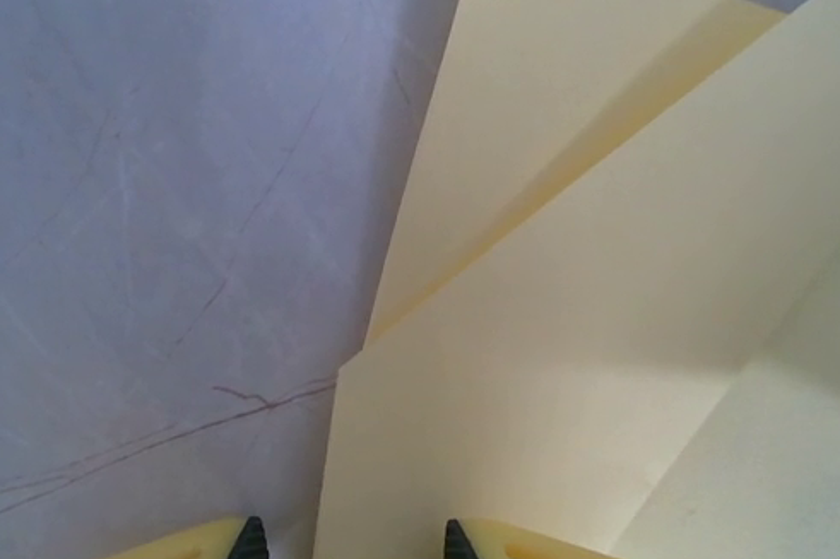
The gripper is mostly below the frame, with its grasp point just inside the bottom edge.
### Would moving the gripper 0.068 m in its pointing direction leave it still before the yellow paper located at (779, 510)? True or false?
False.

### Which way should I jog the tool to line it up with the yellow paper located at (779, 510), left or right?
Right.

